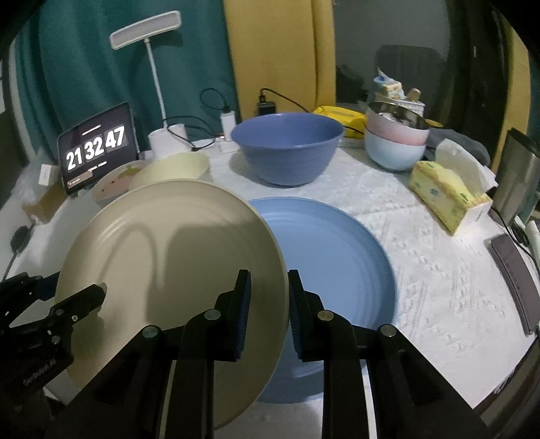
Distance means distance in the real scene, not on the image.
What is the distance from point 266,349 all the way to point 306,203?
0.523 ft

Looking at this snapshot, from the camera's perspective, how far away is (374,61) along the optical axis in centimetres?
52.7

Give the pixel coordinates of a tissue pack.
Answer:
[445, 196]

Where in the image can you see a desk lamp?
[148,30]

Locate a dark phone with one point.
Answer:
(516, 280)

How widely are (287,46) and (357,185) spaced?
1.058 ft

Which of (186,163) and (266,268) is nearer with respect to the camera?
(266,268)

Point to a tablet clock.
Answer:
(96,146)

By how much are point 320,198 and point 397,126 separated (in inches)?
6.46

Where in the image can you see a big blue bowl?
[287,145]

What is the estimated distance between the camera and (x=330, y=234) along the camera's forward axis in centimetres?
21.2

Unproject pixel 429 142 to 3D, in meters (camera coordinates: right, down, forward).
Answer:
(0.318, -0.154, 0.293)

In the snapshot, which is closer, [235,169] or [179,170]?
[179,170]

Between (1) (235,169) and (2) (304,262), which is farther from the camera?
(1) (235,169)

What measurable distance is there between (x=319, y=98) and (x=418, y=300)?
450mm

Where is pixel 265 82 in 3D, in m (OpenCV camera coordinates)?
(-0.003, -0.303, 0.382)

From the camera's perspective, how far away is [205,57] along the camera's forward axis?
35.0 cm

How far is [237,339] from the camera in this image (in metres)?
0.068

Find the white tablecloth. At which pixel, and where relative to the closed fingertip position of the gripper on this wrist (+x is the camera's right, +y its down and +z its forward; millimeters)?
[431,276], offset (174, 23, 35)

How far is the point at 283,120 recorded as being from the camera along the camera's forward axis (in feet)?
1.087

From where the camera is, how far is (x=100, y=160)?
1.229 feet

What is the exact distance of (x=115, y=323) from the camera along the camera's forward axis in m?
0.113

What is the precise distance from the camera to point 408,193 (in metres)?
0.266
